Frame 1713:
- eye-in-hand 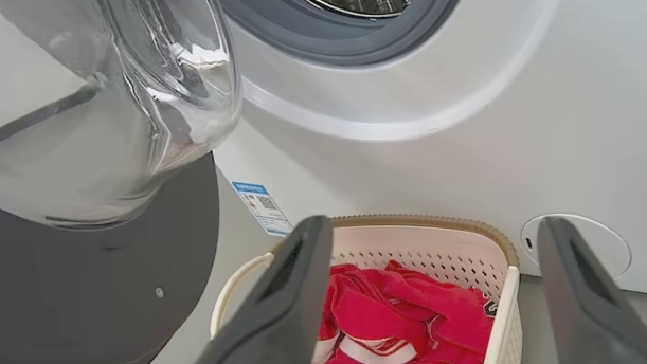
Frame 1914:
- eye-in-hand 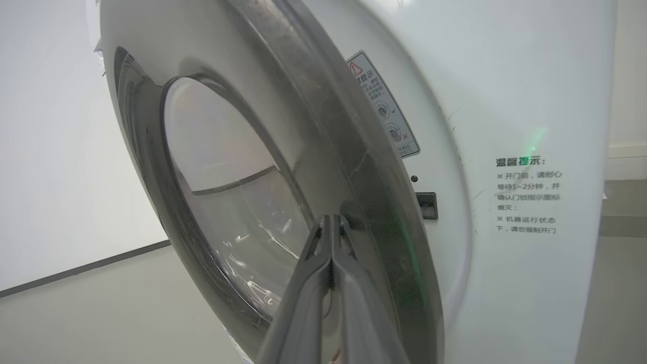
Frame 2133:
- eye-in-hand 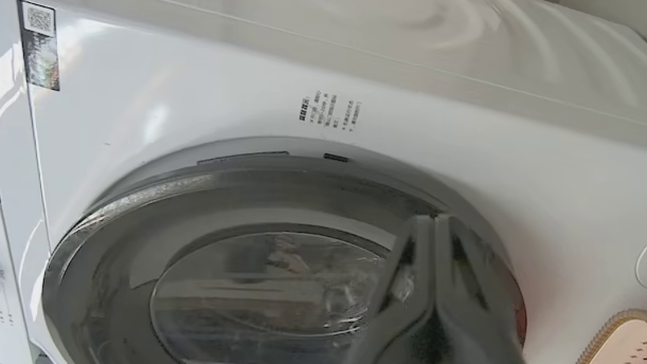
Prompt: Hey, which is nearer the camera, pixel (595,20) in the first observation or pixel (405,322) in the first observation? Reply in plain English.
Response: Between pixel (405,322) in the first observation and pixel (595,20) in the first observation, the nearer to the camera turns out to be pixel (595,20) in the first observation.

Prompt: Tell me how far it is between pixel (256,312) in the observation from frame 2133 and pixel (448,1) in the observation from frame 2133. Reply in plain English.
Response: A straight line from pixel (256,312) in the observation from frame 2133 to pixel (448,1) in the observation from frame 2133 would be 45.4 cm long.

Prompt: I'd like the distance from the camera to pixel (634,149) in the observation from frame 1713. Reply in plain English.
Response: The distance from the camera to pixel (634,149) in the observation from frame 1713 comes out to 39.7 cm.

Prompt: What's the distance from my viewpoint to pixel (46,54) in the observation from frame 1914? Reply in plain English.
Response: Pixel (46,54) in the observation from frame 1914 lies at roughly 91.8 cm from the camera.

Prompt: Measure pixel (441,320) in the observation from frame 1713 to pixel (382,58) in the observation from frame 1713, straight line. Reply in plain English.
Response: The Euclidean distance from pixel (441,320) in the observation from frame 1713 to pixel (382,58) in the observation from frame 1713 measures 28.0 cm.

